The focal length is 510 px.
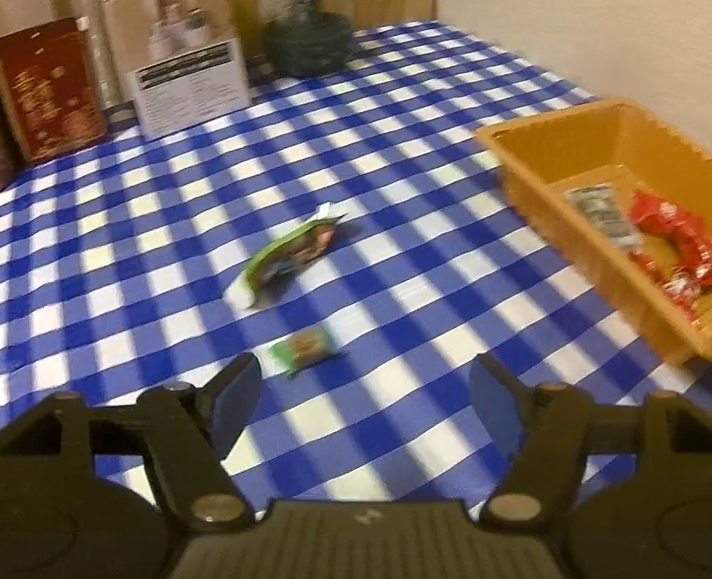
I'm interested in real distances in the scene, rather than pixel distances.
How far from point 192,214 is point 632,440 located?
1.390 feet

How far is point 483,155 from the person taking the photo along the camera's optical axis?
0.489 metres

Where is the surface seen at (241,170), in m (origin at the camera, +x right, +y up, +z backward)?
(-0.115, 0.117, -0.486)

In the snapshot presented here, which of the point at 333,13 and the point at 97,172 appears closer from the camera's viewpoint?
the point at 97,172

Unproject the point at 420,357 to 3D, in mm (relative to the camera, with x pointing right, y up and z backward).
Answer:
(42, -45, -331)

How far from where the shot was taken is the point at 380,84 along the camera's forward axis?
0.603 m

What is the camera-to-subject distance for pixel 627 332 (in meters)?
0.330

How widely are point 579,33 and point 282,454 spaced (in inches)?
23.95

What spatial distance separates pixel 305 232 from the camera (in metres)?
0.380

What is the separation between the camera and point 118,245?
415 millimetres

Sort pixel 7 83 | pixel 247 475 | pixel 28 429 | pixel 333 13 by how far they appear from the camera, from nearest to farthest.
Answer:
pixel 28 429 → pixel 247 475 → pixel 7 83 → pixel 333 13

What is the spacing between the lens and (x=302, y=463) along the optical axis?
283 millimetres

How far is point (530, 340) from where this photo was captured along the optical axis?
1.097 ft

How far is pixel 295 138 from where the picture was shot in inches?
20.56

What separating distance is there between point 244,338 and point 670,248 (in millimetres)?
362

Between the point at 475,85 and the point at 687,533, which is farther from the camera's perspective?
the point at 475,85

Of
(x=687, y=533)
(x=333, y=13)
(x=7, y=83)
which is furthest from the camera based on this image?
(x=333, y=13)

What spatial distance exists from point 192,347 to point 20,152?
387 millimetres

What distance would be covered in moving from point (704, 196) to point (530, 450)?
44.5cm

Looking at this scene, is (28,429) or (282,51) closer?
(28,429)

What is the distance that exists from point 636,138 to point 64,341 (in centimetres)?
55.5

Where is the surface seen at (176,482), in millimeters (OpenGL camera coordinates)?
(-27, -29, -69)

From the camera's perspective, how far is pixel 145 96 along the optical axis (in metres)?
0.500
